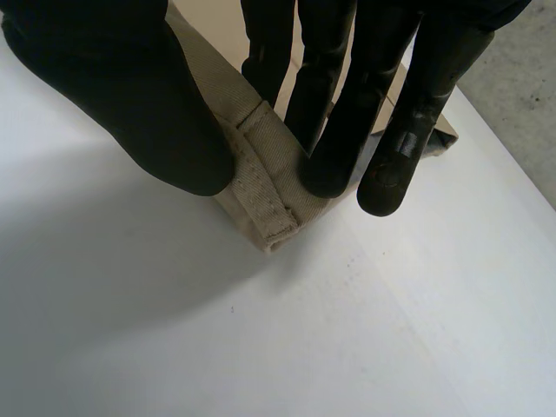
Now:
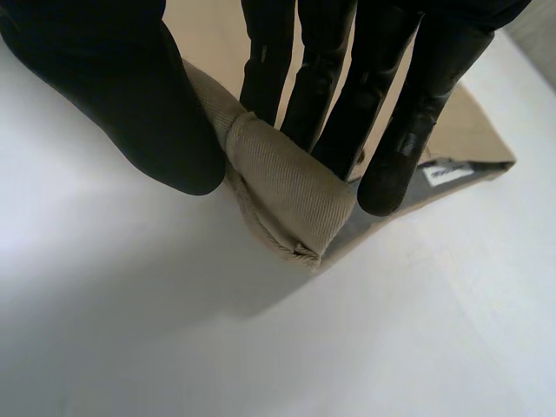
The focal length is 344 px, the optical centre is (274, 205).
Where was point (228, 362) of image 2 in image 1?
out of view
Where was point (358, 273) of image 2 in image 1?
[287, 295]
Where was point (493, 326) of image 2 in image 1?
[442, 339]
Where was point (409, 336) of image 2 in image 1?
[355, 370]
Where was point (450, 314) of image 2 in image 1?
[398, 333]
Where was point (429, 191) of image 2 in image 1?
hidden
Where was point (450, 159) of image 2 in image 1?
hidden
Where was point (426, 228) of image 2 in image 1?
[365, 232]
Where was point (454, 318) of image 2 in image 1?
[403, 337]
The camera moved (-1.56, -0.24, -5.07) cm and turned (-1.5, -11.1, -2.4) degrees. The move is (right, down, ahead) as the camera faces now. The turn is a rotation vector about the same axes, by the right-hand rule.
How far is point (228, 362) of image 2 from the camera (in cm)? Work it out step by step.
Same point in image 1: out of view, so can't triangulate
Depth by eye ≈ 15.9 cm
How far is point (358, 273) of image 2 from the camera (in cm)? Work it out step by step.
Same point in image 1: (287, 295)
Lens distortion: small
With the camera's turn undone = (287, 295) rotated by (1.5, 11.1, 2.4) degrees = (351, 289)
Disparity in y = 289 - 273 = 16 px
Pixels from centre = 289 - 205 = 84 px
Depth = (focal length * move down - pixels from centre * move ahead) / disparity = (344 * (-0.24) - 84 * (-5.07)) / 16 = (-82.56 - (-425.88)) / 16 = 343.32 / 16 = 21.5 cm
